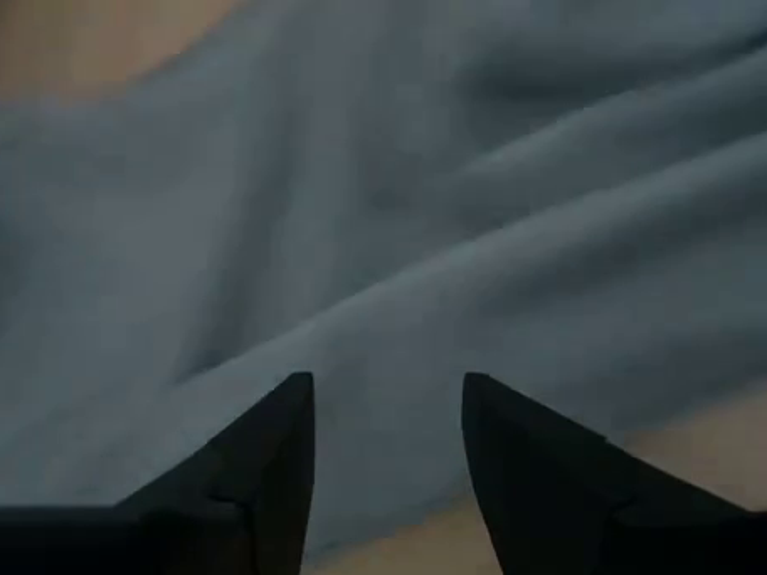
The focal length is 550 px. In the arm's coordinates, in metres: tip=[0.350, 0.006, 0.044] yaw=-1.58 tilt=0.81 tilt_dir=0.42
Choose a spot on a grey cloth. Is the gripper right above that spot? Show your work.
Grey cloth: pixel (537, 192)
Where the gripper would land: (452, 432)
Gap right in the picture ≈ 0.031 m
Gap up in the picture ≈ 0.065 m
Picture right, in the arm's axes = (cos(yaw), sin(yaw)) = (cos(-1.58), sin(-1.58)) = (-0.009, -1.000)
Picture up, in the arm's axes = (-sin(yaw), cos(yaw)) = (1.000, -0.009)
Move = gap right × picture right + gap up × picture up = 0.031 × (-0.009, -1.000) + 0.065 × (1.000, -0.009) = (0.065, -0.032) m
New position = tip + move = (0.350, 0.006) + (0.065, -0.032) = (0.415, -0.026) m
Distance to move = √(0.065² + (-0.032)²) = 0.072 m
Lined up (within 0.02 m)? 0.072 ≥ 0.02, so no
